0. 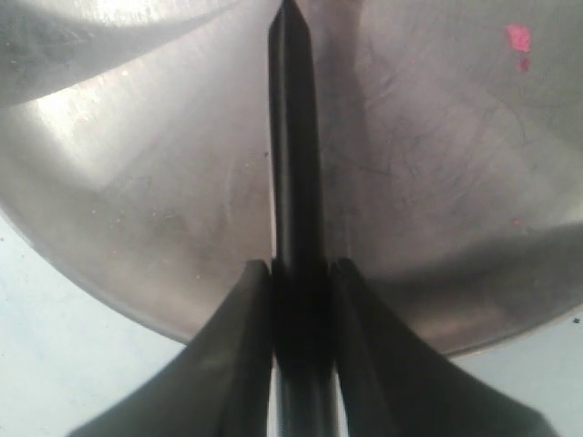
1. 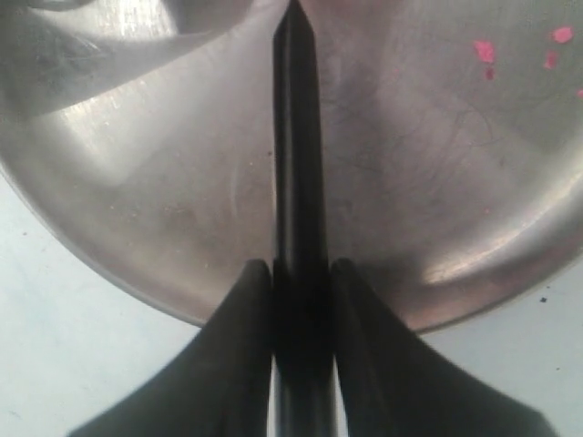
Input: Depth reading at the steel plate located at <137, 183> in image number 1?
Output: 17.1 centimetres
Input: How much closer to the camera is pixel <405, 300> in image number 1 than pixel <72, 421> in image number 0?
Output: 4.1 centimetres
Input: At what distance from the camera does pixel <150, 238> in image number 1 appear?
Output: 17.4 centimetres
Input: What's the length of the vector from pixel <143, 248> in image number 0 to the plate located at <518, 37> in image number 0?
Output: 13.1 centimetres
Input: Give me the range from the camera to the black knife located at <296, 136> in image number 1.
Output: 13.2 centimetres
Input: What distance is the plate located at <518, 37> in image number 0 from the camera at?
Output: 12.1 centimetres
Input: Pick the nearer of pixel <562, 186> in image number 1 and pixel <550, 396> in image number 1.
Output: pixel <562, 186> in image number 1
